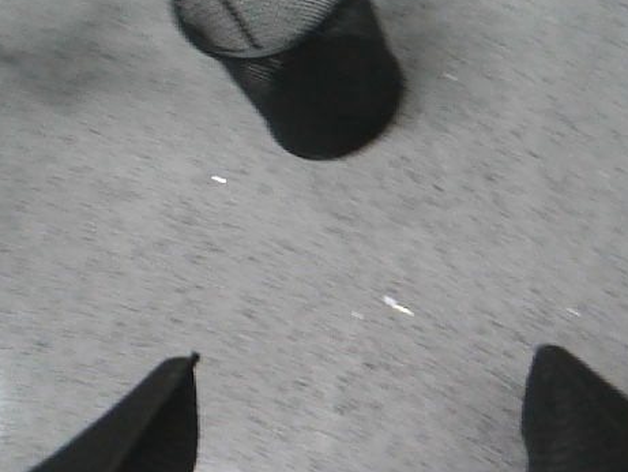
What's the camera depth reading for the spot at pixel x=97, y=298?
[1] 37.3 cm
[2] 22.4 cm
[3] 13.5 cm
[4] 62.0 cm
[1]

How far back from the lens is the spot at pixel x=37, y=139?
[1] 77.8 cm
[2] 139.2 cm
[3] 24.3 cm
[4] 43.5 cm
[4]

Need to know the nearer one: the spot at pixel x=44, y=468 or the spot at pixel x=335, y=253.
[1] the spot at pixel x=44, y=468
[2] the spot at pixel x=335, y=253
[1]

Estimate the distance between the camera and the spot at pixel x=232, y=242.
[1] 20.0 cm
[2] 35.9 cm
[2]

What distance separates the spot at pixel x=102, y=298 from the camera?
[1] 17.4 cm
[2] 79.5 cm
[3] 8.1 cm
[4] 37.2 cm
[4]

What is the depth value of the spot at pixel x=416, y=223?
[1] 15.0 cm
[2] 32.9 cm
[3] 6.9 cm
[2]

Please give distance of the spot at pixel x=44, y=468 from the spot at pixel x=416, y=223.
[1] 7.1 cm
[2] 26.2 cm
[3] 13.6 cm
[2]

